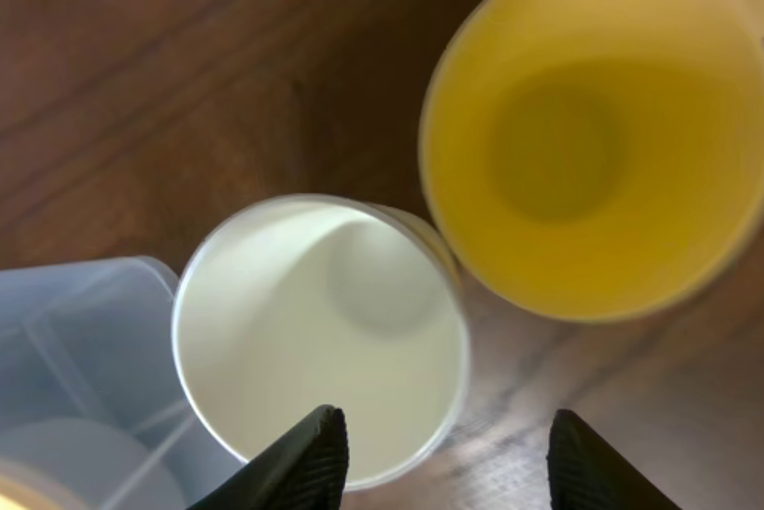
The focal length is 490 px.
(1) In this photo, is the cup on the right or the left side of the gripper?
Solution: Right.
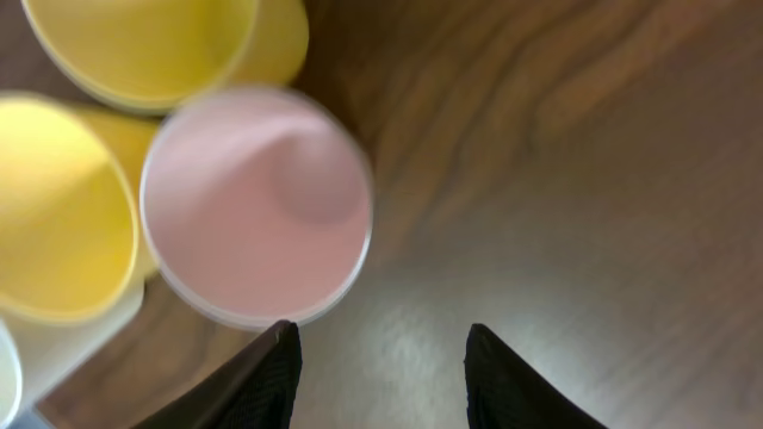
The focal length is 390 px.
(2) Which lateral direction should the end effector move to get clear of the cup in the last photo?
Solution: Right.
